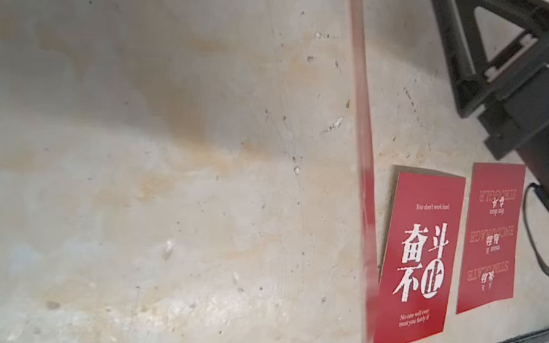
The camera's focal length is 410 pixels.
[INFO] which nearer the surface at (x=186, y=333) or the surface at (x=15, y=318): surface at (x=15, y=318)
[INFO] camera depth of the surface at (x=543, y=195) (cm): 21.7
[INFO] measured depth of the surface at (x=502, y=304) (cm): 41.9
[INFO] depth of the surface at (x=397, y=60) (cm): 29.5
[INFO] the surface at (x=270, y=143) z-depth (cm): 25.2
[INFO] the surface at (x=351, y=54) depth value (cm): 27.0
